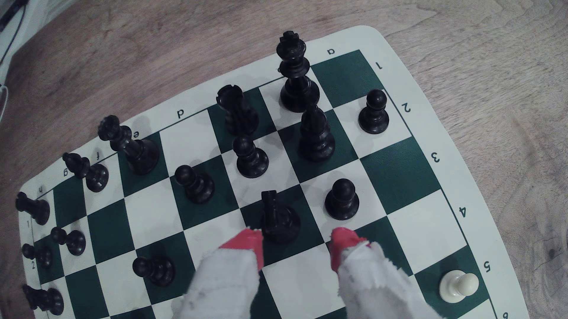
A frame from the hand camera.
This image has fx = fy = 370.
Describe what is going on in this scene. A chessboard lies at an angle on a wood-grain surface, with many dark pieces standing on it and one light pawn near a corner. Two gripper fingers wrapped in pale material reach in from the bottom of the view, close to some of the pieces.
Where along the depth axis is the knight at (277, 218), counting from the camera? ~183 mm
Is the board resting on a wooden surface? Yes, it is.
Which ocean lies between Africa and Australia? The Indian Ocean lies between Africa and Australia.
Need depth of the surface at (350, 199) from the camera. ~176 mm
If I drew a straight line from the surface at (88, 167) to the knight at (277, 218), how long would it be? ~133 mm
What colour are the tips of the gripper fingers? Red or pinkish red.
